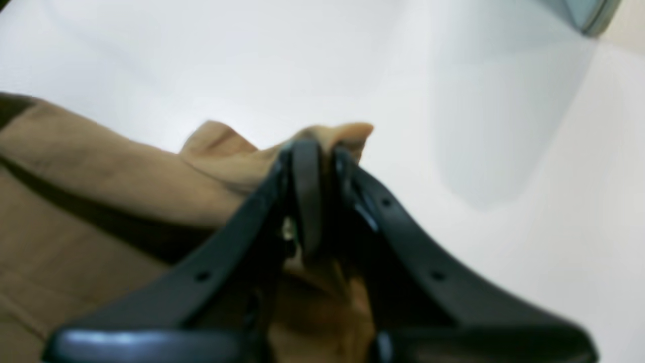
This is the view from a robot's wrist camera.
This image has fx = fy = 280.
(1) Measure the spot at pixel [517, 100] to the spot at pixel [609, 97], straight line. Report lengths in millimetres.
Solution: 88 millimeters.
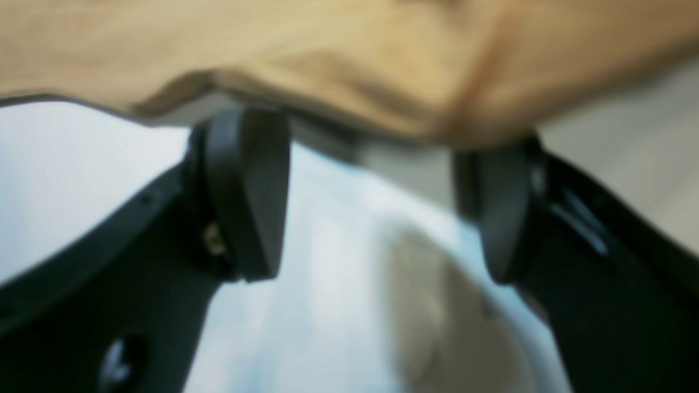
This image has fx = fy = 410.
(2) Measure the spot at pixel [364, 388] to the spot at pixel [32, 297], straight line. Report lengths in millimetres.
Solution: 107 millimeters.
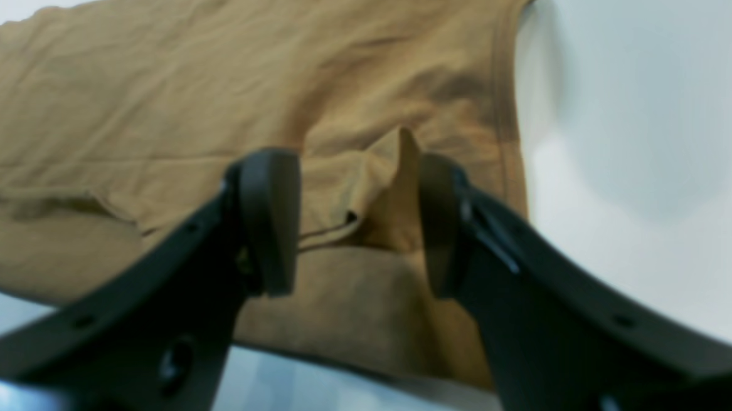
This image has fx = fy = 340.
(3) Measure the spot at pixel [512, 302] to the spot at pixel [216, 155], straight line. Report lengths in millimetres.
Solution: 206 millimeters.
